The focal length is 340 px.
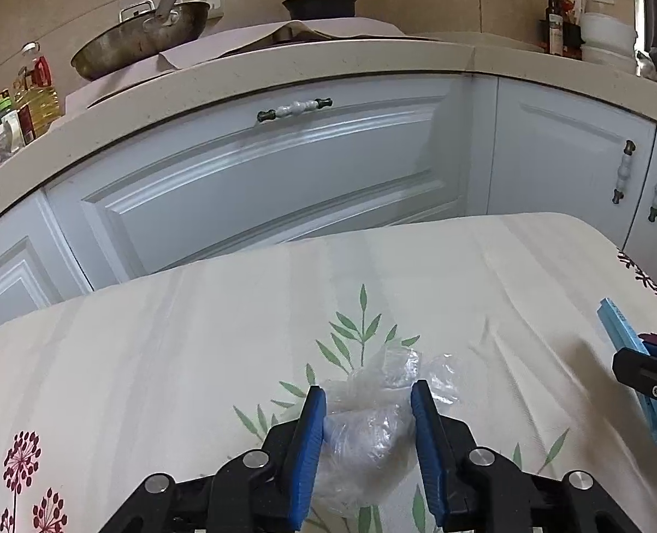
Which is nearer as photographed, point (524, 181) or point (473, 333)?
point (473, 333)

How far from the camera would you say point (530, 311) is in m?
0.179

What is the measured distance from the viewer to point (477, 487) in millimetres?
60

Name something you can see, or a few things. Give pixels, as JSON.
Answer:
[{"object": "crumpled clear plastic wrap", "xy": [371, 426]}]

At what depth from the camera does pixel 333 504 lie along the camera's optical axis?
0.332 ft

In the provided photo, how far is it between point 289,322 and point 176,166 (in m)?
0.358

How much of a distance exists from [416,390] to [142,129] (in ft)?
1.525

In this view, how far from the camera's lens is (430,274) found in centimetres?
22.2

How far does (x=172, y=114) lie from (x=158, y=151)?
2.24 inches

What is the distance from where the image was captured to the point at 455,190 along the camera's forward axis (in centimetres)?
74.7

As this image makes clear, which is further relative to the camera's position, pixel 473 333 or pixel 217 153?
pixel 217 153

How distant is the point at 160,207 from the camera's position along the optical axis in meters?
0.455

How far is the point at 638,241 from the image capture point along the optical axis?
1.305ft

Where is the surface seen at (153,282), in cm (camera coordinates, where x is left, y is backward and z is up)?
(15.7, -27.0, -1.0)

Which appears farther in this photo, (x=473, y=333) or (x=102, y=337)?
(x=102, y=337)

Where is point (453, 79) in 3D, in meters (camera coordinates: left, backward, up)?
(-0.239, -0.579, 0.394)

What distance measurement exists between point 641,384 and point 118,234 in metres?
0.584

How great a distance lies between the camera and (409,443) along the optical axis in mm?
106
